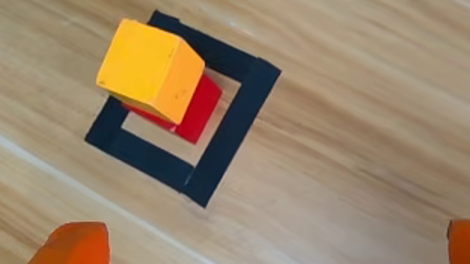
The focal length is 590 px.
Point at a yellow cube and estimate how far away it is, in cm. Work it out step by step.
Location: (151, 68)
Endpoints: (109, 51), (195, 88)
Size in the image = sqrt((195 - 109)^2 + (88 - 51)^2) = 94 px
Physical size ≈ 5.1 cm
Depth = focal length * physical size / size in the image = 590 * 5.1 / 94 = 32.0 cm
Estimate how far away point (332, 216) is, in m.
0.365
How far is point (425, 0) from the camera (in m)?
0.366
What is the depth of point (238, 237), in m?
0.376
